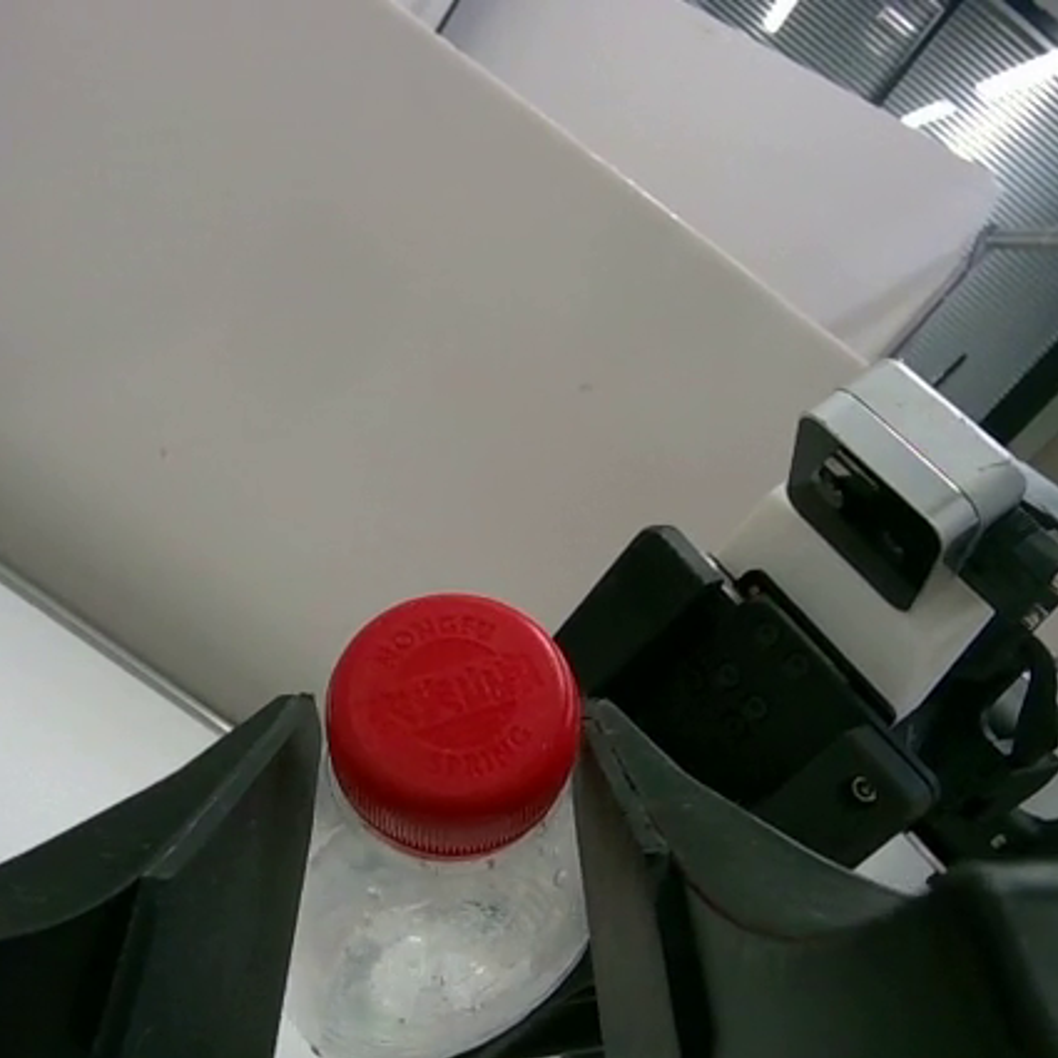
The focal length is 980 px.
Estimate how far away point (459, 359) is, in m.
0.791
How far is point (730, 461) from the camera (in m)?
0.790
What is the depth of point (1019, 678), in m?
0.336
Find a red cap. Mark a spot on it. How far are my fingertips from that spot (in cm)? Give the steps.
Where the fingertips would meet: at (435, 720), depth ~ 14.9 cm
Red cap: at (451, 698), depth ~ 12.3 cm
Forward = object depth - fingertip depth = 12.3 - 14.9 = -2.6 cm
Right of the fingertips ~ 0.3 cm
Down from the fingertips ~ -0.6 cm
Distance = sqrt(forward**2 + right**2 + down**2) = sqrt((-2.6)**2 + 0.3**2 + (-0.6)**2) = 2.7 cm
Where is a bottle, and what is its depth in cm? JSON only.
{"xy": [439, 914], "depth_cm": 17.7}
